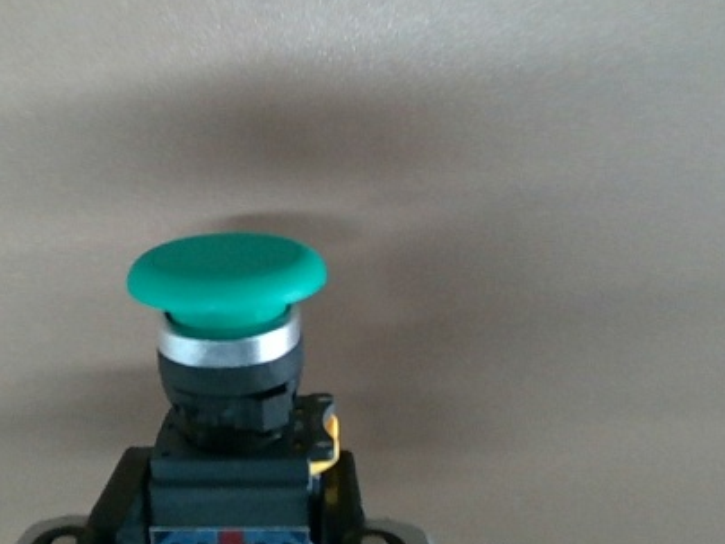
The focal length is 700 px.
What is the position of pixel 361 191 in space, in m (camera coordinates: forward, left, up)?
(0.191, 0.001, 0.022)

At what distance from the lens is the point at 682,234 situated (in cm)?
19.7

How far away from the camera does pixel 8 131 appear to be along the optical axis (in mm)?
183

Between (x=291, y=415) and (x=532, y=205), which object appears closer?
(x=291, y=415)

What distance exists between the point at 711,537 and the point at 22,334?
0.22 metres

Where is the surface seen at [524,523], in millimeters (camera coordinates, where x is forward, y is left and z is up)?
(221, -49, -76)

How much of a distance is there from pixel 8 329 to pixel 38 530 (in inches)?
3.90

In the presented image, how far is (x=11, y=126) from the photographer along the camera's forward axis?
7.19 inches

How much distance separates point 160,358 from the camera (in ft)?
0.45

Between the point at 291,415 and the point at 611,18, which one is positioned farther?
the point at 611,18

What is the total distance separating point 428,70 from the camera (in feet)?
0.60

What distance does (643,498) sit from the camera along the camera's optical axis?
0.721ft

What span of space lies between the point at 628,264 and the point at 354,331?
0.255ft

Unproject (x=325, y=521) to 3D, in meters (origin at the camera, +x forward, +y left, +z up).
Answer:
(0.130, 0.007, -0.046)

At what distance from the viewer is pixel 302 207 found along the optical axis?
19.2 centimetres

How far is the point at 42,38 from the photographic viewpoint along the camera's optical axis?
17.6 cm

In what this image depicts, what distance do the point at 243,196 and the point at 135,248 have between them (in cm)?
3.5

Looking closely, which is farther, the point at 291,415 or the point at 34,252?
the point at 34,252

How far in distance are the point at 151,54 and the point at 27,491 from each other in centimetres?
14.3

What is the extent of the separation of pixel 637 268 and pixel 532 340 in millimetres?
35

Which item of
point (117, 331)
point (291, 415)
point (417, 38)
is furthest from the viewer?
point (117, 331)

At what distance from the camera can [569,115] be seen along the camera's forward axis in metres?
0.19

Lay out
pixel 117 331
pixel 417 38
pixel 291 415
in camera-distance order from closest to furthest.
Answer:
pixel 291 415, pixel 417 38, pixel 117 331
